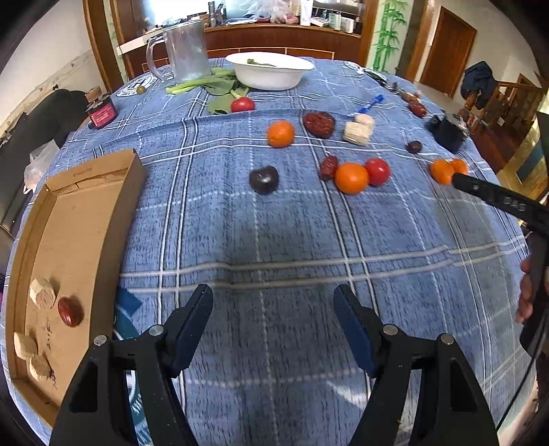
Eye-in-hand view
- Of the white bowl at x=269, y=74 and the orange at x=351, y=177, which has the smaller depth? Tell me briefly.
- That would be the orange.
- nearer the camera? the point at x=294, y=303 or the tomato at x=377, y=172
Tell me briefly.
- Pretty sure it's the point at x=294, y=303.
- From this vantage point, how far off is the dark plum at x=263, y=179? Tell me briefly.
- The camera is 17.9 cm from the dark plum at x=263, y=179.
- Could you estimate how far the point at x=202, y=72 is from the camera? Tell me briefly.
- About 31.6 cm from the camera.
